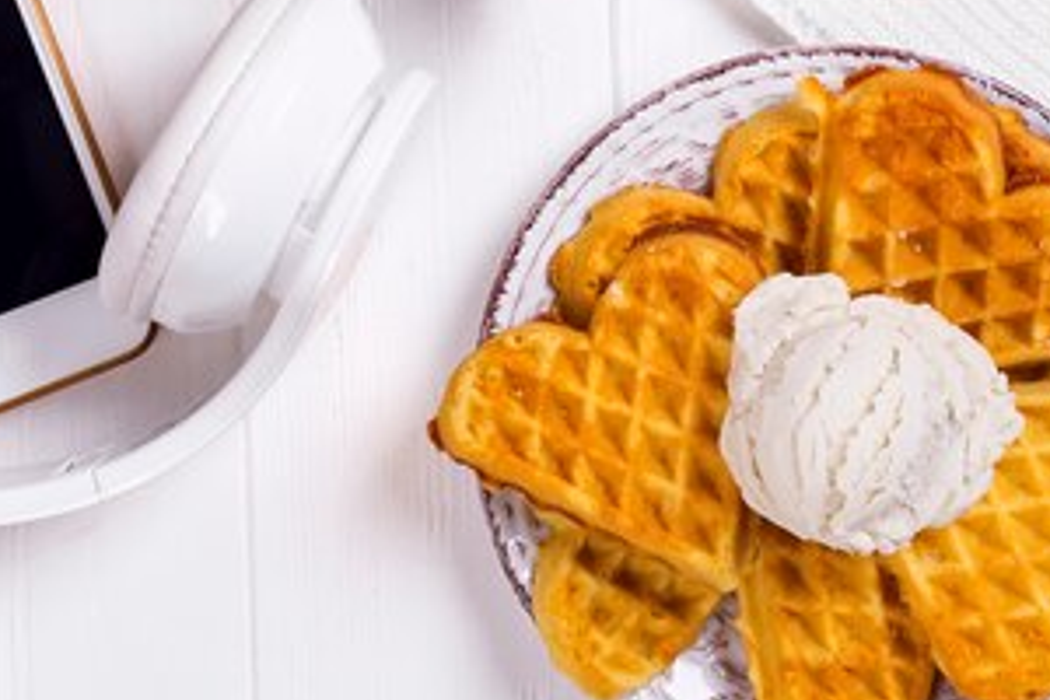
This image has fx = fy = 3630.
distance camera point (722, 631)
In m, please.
It's roughly 0.828 meters from the lens.
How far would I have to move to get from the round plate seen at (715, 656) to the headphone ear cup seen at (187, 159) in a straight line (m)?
approx 0.168 meters
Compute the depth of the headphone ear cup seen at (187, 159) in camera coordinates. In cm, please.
Depth: 79.1 centimeters.
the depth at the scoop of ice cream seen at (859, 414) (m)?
0.773 meters from the camera.
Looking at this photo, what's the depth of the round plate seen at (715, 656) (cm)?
Looks like 82.8 centimeters.
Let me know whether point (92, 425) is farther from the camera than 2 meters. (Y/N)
N
